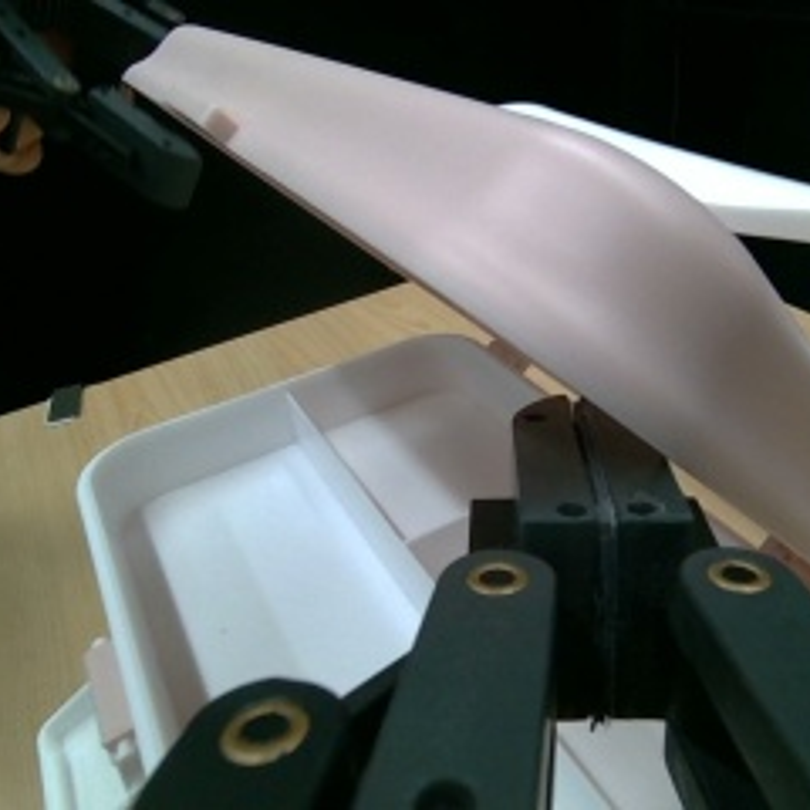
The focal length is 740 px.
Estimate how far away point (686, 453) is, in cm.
8.5
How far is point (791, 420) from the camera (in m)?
0.09
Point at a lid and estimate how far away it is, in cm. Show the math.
Position in the image: (676, 305)
Edge pixels: (513, 346), (641, 163)
Apparent size = √((641 − 513)² + (346 − 163)²) = 223 px
True size ≈ 2.4 cm
Depth = focal length × true size / apparent size = 740 × 2.4 / 223 = 8.0 cm
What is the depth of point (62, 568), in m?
0.40
